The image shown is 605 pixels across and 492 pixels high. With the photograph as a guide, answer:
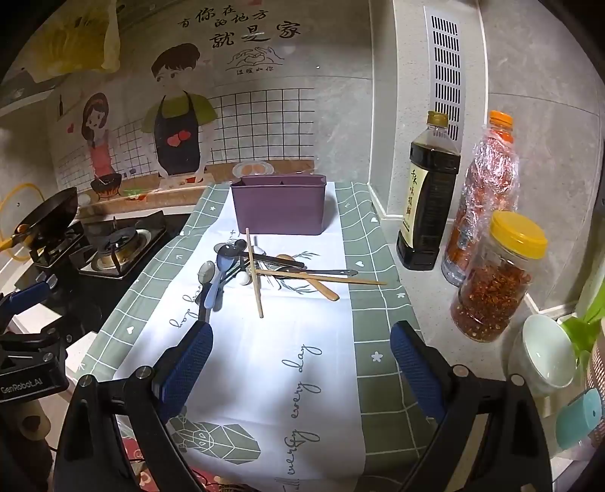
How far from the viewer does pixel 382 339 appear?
0.855ft

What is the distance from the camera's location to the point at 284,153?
555 millimetres

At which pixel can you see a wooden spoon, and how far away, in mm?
(313, 284), 349 mm

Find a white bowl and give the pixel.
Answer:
(545, 356)

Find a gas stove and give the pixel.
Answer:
[117, 249]

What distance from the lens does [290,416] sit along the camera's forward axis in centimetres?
18.4

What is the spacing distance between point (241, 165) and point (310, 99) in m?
0.25

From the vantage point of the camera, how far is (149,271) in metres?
0.37

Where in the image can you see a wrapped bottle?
(480,200)

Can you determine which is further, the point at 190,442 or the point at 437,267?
the point at 437,267

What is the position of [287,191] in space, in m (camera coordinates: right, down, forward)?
(-0.026, -0.122, 0.423)

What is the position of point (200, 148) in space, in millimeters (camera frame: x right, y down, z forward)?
(-281, -300, 553)

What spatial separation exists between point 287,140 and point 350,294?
418 millimetres

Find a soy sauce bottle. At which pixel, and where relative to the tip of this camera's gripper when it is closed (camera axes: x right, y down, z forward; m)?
(429, 197), offset (0.186, -0.124, 0.169)

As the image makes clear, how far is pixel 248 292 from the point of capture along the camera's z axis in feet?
1.11

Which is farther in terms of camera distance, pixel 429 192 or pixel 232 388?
pixel 429 192

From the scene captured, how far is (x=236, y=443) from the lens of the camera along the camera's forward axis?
0.498ft

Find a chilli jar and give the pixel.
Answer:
[495,280]

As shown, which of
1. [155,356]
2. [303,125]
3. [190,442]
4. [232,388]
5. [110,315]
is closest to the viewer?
[190,442]

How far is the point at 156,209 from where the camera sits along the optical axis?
25.23 inches

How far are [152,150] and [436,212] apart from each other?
0.75 metres

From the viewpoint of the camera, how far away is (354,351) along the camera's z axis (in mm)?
252

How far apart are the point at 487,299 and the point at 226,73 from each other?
2.284 ft
